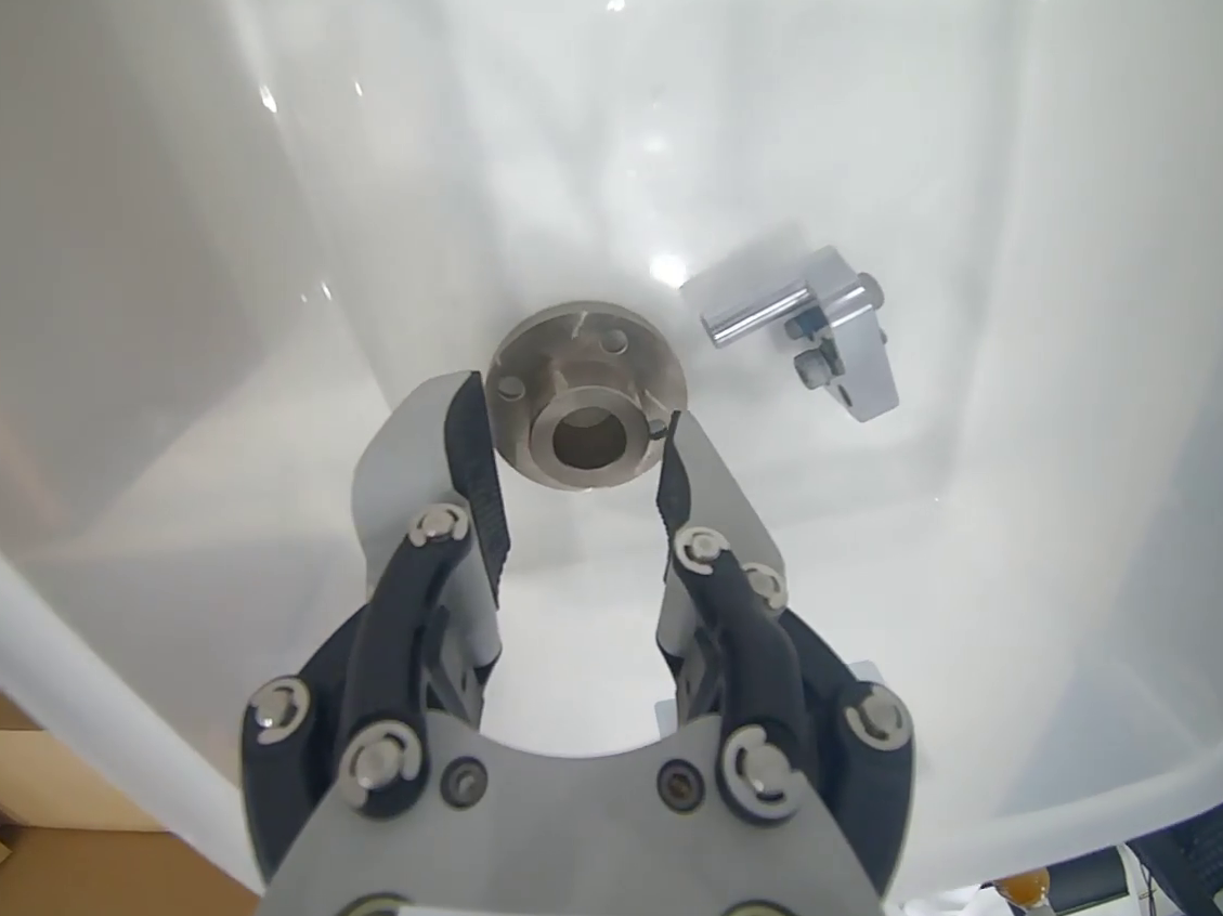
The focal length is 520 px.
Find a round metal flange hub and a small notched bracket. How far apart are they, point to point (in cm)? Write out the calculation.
Round metal flange hub: at (586, 387), depth ~ 12.9 cm
Small notched bracket: at (822, 303), depth ~ 11.6 cm
Difference across the image ~ 5.5 cm
Depth difference = 12.9 - 11.6 = 1.3 cm
Straight-line distance = sqrt(difference across the image**2 + depth difference**2) = sqrt(5.5**2 + 1.3**2) = 5.7 cm
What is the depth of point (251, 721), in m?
0.070
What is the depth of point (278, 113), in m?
0.113
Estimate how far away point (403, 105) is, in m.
0.114
